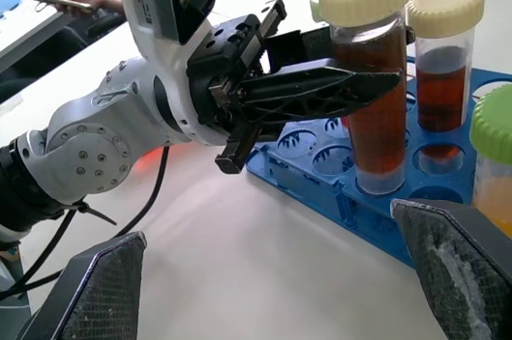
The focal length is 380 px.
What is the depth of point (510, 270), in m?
0.060
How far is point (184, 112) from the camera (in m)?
0.203
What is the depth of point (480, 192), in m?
0.163
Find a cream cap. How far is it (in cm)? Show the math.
Pixel: (350, 5)
Endpoints: (319, 5), (404, 5)
Apparent span = 404 − 319 = 85 px
True span ≈ 3.3 cm
Distance from the camera = focal length × true span / apparent span = 380 × 3.3 / 85 = 14.8 cm
